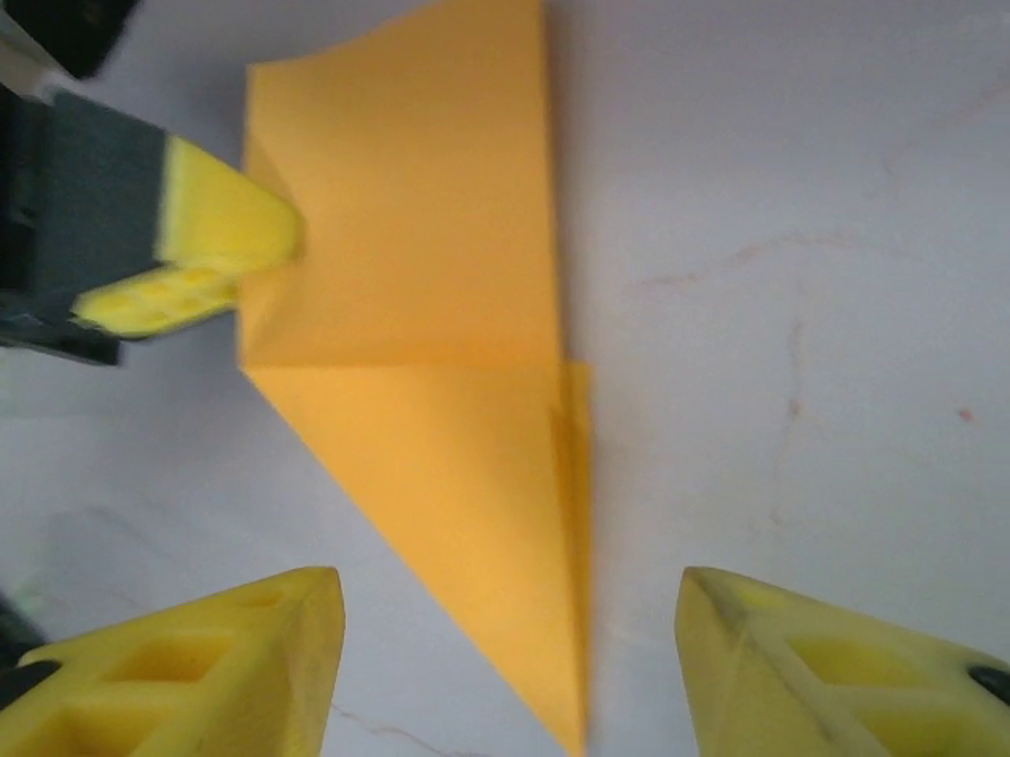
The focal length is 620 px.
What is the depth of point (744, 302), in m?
0.134
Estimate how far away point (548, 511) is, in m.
0.156
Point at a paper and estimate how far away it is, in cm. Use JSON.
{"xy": [404, 347], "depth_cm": 17.0}
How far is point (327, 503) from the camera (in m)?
0.213
